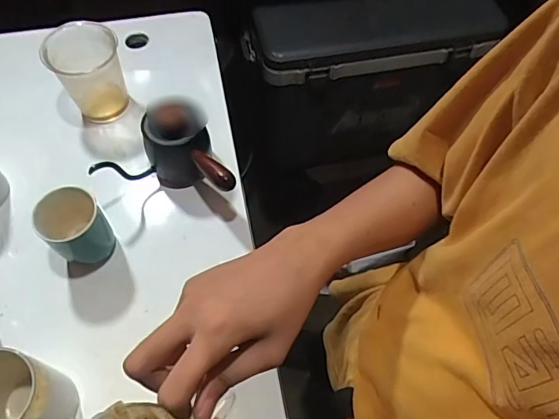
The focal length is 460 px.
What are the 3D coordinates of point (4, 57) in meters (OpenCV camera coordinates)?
(-0.412, -0.227, 0.695)

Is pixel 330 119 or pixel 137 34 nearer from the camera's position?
pixel 137 34

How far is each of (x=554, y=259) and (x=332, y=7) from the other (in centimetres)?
82.8

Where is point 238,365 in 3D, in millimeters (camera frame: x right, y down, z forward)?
(-25, 96, 288)

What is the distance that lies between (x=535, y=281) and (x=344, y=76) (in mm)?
739

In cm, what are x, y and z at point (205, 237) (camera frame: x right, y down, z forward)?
(-9.0, 3.4, 56.2)

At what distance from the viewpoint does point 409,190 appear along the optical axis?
40.3cm

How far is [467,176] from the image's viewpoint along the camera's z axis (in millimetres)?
348

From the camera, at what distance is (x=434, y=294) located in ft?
1.247

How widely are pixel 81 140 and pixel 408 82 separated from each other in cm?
67.5

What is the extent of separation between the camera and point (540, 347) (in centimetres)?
24.5

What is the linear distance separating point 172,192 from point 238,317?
0.348 meters

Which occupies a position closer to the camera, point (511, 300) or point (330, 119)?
point (511, 300)

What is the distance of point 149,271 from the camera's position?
21.21 inches

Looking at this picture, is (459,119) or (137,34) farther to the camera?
(137,34)

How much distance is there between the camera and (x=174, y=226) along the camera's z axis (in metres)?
0.563

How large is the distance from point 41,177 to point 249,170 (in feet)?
1.815

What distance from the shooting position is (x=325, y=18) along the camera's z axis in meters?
0.952

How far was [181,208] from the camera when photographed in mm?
583

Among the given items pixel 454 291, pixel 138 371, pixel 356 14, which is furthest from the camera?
pixel 356 14

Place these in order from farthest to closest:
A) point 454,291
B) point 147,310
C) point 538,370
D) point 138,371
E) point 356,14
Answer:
point 356,14, point 147,310, point 454,291, point 138,371, point 538,370

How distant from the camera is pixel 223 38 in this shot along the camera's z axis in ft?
3.157

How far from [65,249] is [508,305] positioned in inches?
17.27
